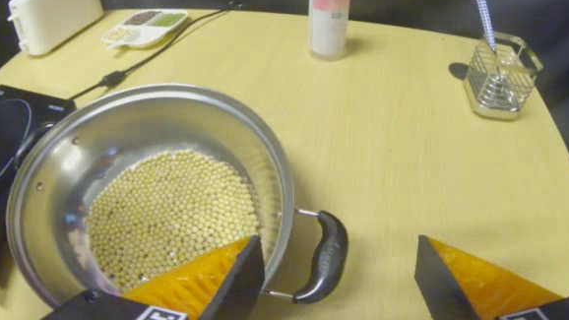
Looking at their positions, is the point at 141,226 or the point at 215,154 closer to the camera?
the point at 141,226

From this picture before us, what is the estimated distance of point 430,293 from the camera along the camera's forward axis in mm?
116

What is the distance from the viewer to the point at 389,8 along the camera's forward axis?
537mm

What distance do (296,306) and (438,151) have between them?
0.253 metres

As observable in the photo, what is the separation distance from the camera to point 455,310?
3.38 inches

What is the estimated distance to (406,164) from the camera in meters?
0.333

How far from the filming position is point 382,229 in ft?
0.929

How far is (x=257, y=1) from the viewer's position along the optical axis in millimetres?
611

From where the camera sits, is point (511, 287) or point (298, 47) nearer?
point (511, 287)

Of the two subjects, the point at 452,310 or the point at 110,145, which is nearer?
the point at 452,310

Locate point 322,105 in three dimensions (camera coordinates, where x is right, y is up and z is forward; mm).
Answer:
(49, 80, 405)

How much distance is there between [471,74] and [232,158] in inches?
14.30

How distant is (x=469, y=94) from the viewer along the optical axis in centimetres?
39.3

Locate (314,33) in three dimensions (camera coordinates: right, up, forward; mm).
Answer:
(41, 218, 449)

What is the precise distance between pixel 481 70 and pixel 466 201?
0.217m

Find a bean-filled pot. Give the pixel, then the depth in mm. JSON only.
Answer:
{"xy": [148, 191], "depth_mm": 308}

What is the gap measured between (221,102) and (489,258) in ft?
1.009

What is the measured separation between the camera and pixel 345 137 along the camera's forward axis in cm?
36.5
